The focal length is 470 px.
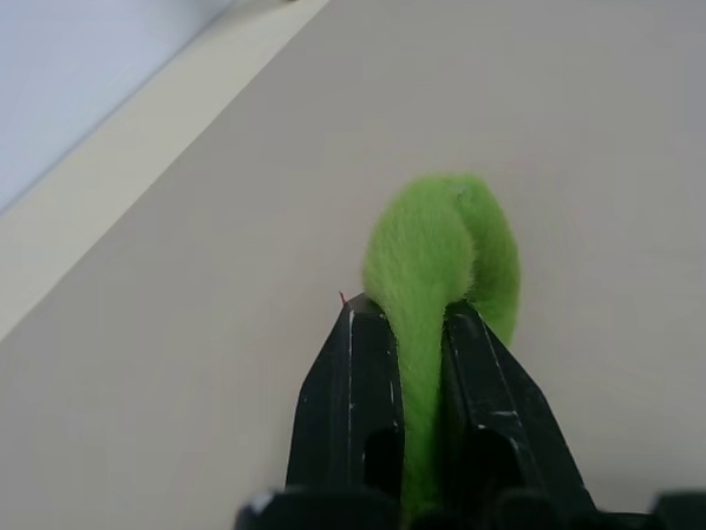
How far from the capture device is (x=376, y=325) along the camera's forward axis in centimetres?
7.5

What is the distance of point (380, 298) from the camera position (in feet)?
0.259

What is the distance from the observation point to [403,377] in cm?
7.0

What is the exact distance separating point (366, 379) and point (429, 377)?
1.1cm

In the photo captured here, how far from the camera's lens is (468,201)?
0.095 meters

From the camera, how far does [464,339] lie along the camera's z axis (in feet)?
0.237

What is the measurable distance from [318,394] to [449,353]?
2.0 centimetres

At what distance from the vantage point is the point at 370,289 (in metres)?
0.083

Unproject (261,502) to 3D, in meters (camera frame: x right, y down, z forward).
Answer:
(-0.010, 0.026, 0.051)

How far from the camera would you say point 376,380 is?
0.214ft

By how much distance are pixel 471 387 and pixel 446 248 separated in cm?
2.7

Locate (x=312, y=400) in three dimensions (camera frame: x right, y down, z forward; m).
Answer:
(-0.006, 0.019, 0.066)

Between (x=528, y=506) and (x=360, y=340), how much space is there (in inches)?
1.24

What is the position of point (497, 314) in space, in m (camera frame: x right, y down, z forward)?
(0.033, 0.011, 0.106)

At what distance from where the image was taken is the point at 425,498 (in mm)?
66

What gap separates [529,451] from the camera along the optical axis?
0.059m

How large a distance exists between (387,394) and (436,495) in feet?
0.058
